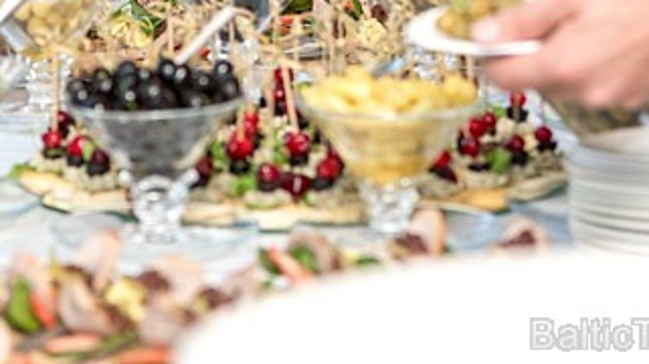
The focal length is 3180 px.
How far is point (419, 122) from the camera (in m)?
2.396
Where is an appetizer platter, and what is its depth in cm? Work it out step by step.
Position in the image: (294, 160)
Edge pixels: (23, 164), (561, 164)
Span in the image = 561 - 23 = 538 px
Real span ≈ 43.6 cm
Depth = focal length * real span / span in the image = 3180 * 43.6 / 538 = 257.7 cm
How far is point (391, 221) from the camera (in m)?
2.455
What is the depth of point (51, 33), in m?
2.780
